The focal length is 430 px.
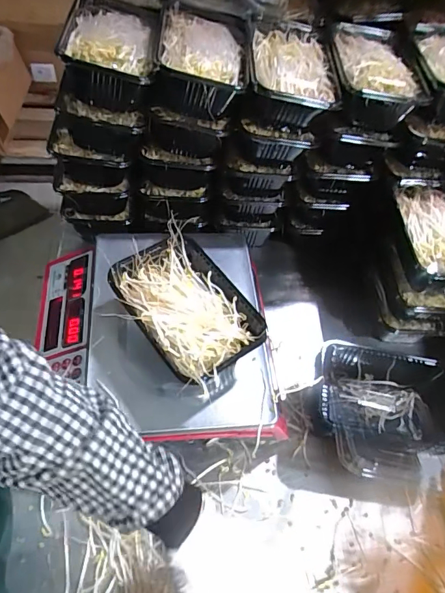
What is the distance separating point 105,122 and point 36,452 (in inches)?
16.67

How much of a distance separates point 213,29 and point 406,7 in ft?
1.05

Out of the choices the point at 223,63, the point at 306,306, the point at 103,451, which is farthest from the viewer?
the point at 306,306

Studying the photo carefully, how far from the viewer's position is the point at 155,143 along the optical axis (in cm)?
60.6

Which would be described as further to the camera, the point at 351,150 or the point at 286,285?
the point at 286,285

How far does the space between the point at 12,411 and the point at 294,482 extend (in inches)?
15.09

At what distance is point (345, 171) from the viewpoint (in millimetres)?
666

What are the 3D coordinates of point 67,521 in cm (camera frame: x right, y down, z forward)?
(-18.3, 26.7, 51.1)

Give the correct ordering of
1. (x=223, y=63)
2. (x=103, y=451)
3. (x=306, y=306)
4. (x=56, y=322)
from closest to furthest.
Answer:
(x=103, y=451) < (x=223, y=63) < (x=56, y=322) < (x=306, y=306)

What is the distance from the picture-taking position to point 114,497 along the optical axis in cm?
35.3

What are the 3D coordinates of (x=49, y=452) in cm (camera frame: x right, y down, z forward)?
(-13.4, 12.1, 33.4)

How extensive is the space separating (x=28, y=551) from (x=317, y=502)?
349mm

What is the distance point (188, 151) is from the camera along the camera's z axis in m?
0.63

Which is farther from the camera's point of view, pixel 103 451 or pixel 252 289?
pixel 252 289

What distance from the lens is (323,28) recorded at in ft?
2.16

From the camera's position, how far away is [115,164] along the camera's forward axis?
0.62 meters

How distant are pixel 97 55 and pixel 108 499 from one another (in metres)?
0.49

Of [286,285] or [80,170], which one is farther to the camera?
[286,285]

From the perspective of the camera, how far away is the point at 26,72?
1.90 metres

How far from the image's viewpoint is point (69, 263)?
2.167 ft

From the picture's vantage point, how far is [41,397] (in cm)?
32.6

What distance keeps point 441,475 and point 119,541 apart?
40.8 cm

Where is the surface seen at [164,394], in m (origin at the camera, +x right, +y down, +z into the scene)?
(-0.068, 0.115, 0.508)
